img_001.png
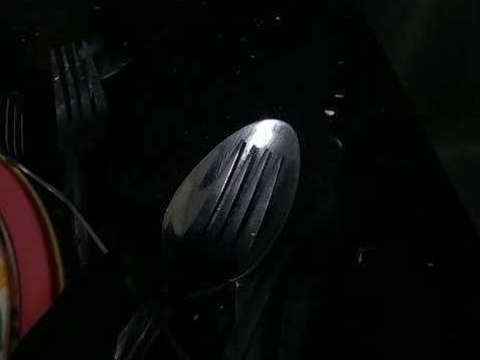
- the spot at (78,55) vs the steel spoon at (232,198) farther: The spot at (78,55).
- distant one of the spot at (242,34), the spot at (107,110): The spot at (242,34).
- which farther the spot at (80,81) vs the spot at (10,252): The spot at (80,81).
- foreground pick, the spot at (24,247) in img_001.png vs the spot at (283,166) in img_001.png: The spot at (24,247) in img_001.png.
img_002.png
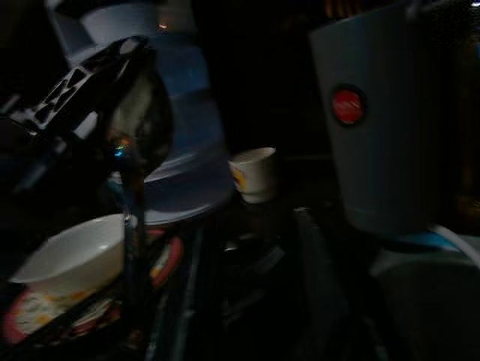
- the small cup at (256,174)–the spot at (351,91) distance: 23.9 centimetres.
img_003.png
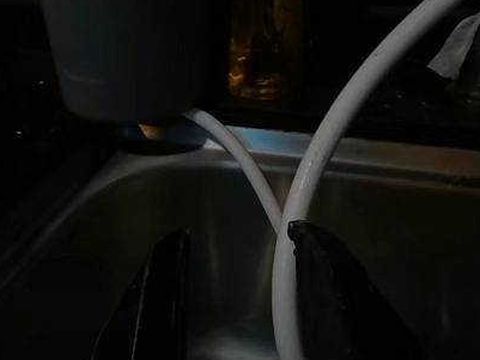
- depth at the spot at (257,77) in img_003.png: 35.5 centimetres.
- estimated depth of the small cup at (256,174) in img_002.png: 51.9 centimetres.
